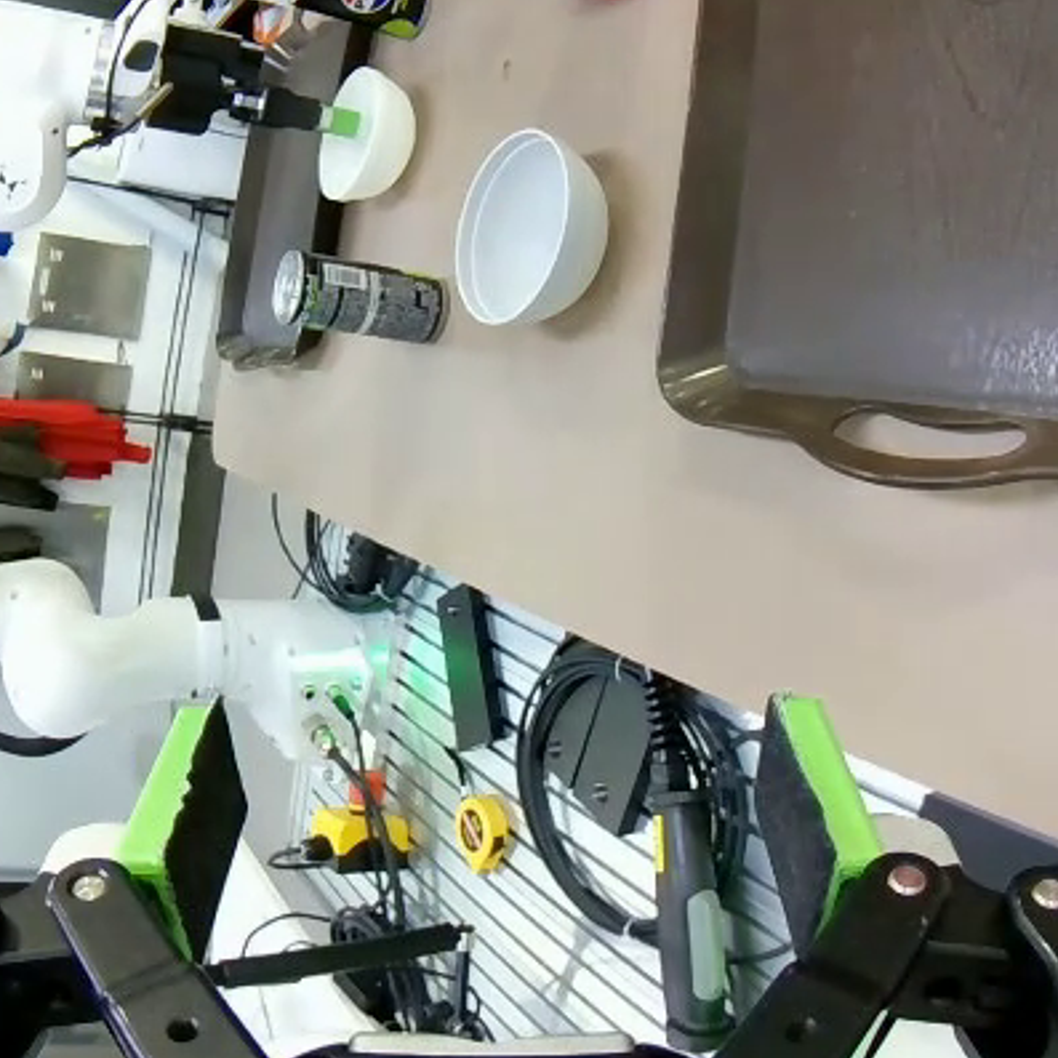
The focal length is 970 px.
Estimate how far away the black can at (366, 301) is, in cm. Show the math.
Physical size: about 12.3 cm
Edges: (274, 284), (445, 316)
Size in the image = sqrt((445 - 274)^2 + (316 - 284)^2) = 174 px
Depth = focal length * physical size / size in the image = 970 * 12.3 / 174 = 68.6 cm
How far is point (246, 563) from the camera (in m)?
3.85
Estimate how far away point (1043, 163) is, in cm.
30.2
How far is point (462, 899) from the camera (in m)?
0.84
